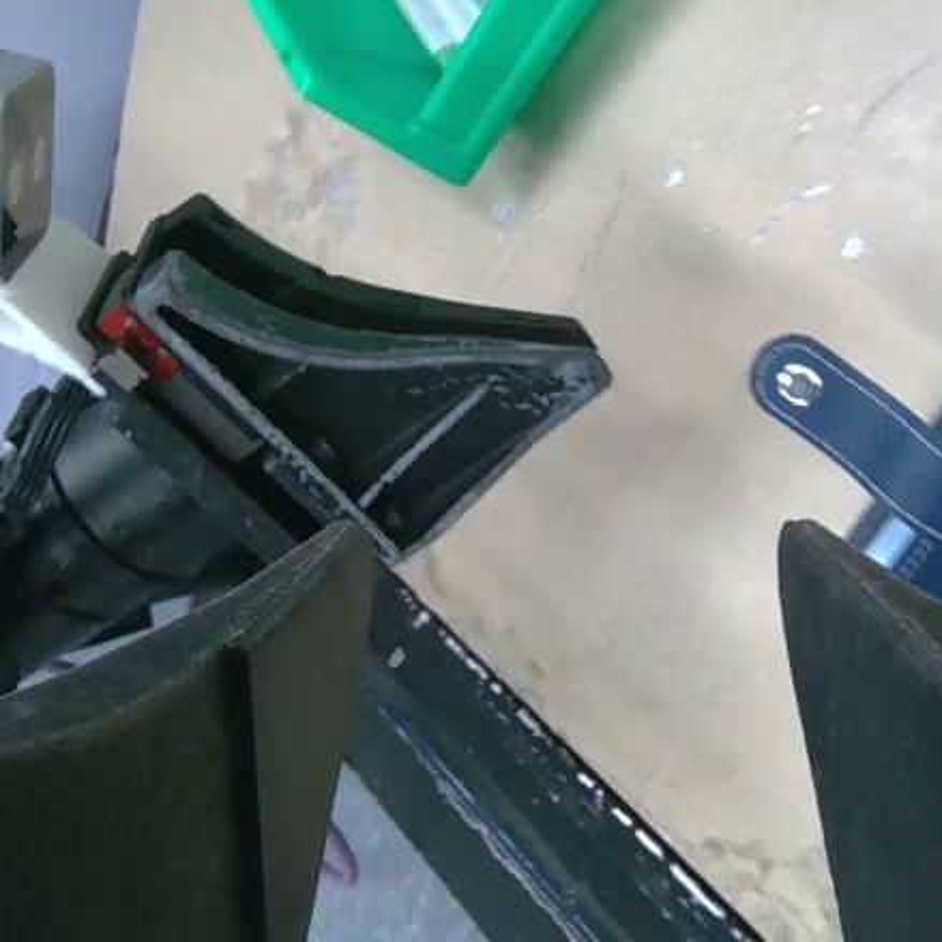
- the green bin at 368,74 depth: 35 centimeters
- the green bin at 368,74 left or right of hand: left
